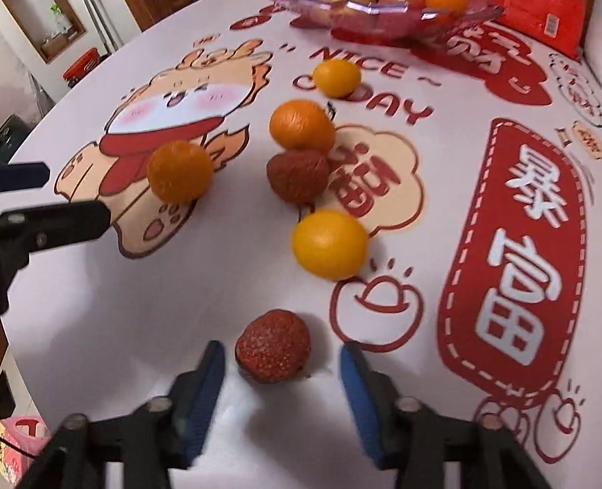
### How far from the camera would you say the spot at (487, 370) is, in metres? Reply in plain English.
The depth of the spot at (487, 370) is 0.111 metres.

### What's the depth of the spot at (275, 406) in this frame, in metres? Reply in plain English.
The spot at (275, 406) appears at a camera distance of 0.118 metres.

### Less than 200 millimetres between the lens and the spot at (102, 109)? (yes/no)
No

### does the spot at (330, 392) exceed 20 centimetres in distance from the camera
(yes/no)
No

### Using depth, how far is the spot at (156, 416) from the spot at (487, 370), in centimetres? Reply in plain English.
distance from the spot at (156, 416) to the spot at (487, 370) is roughly 13.9 centimetres

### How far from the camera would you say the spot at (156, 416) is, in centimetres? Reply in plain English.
The depth of the spot at (156, 416) is 6.1 centimetres.

